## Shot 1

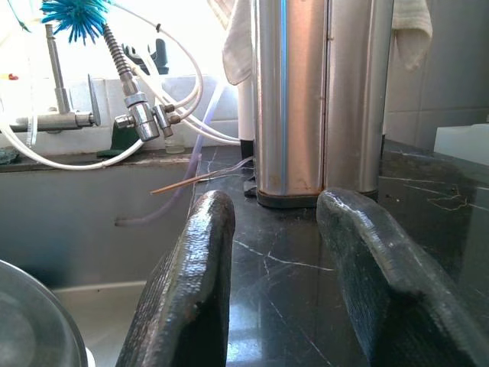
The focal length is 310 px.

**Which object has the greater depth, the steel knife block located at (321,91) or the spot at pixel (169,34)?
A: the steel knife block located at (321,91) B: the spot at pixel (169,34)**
B: the spot at pixel (169,34)

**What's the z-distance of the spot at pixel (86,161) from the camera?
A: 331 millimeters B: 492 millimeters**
B: 492 millimeters

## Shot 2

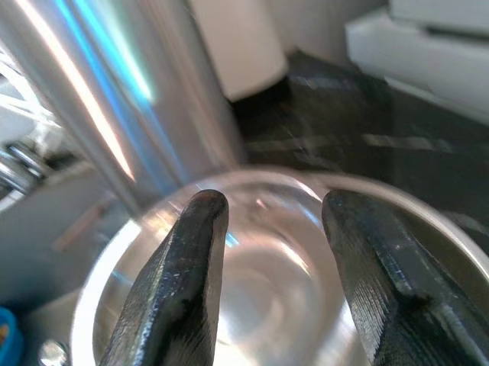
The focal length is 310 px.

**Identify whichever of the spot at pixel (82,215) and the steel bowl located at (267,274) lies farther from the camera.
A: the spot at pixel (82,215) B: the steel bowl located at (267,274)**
A: the spot at pixel (82,215)

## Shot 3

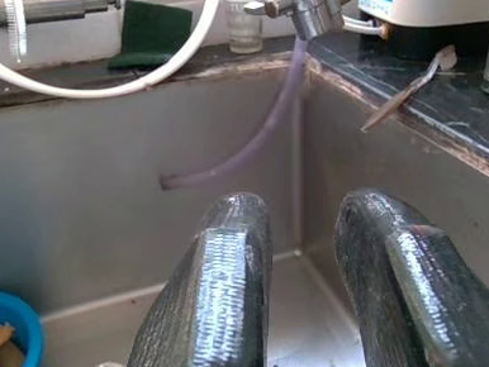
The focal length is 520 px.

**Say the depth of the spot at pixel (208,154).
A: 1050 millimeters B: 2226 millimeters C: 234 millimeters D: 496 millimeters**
D: 496 millimeters

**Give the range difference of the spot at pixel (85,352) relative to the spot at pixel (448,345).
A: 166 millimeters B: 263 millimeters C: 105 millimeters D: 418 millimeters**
D: 418 millimeters

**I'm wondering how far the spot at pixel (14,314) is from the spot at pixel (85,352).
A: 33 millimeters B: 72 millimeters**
B: 72 millimeters

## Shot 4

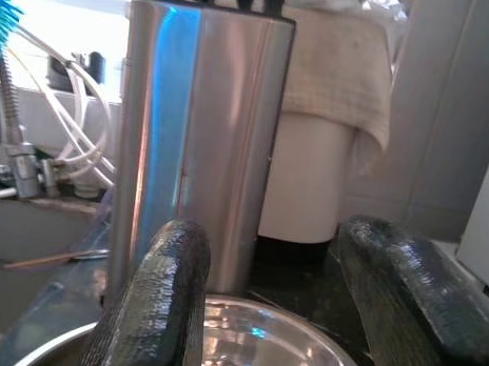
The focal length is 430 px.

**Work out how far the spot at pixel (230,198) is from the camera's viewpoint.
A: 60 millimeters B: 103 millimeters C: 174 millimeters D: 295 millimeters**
D: 295 millimeters

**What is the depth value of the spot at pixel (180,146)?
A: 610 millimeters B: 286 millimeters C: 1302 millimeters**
B: 286 millimeters

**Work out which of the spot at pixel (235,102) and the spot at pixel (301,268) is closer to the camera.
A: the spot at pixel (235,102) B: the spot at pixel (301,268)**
A: the spot at pixel (235,102)

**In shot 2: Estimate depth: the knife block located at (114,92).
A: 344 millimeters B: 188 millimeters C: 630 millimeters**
B: 188 millimeters

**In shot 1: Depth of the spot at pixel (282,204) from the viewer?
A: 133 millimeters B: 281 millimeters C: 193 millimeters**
B: 281 millimeters

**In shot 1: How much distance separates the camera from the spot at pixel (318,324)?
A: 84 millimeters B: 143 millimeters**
B: 143 millimeters

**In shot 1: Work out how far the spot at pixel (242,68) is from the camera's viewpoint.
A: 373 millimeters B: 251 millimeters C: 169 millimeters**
A: 373 millimeters

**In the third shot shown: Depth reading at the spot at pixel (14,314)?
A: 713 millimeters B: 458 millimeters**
B: 458 millimeters

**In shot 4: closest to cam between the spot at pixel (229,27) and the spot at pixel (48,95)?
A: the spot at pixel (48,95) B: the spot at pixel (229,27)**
B: the spot at pixel (229,27)

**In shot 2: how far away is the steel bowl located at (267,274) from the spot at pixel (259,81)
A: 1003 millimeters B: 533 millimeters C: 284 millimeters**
C: 284 millimeters

